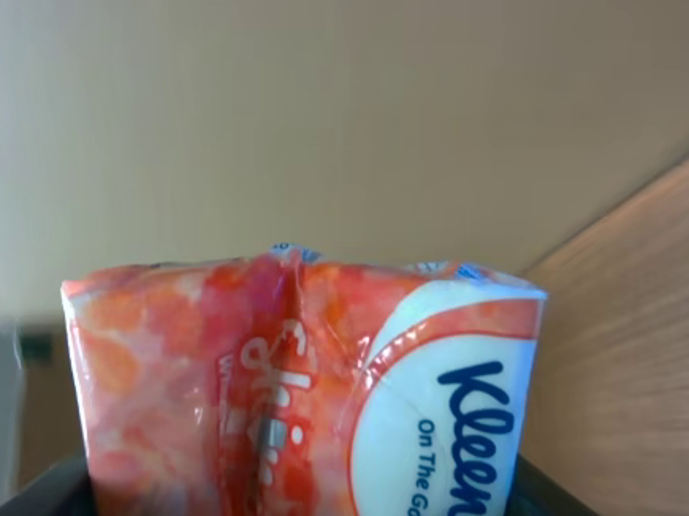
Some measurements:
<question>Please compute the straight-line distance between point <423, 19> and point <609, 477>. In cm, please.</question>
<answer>approx 43.0 cm</answer>
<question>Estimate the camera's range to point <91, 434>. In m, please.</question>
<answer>It's about 0.066 m away.</answer>
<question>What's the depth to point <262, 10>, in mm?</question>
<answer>Roughly 238 mm from the viewpoint.</answer>
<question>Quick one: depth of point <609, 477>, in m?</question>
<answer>The camera is 0.477 m from point <609, 477>.</answer>
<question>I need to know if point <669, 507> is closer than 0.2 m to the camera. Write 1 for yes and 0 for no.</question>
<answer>0</answer>
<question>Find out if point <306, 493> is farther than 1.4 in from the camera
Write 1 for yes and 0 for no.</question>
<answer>1</answer>
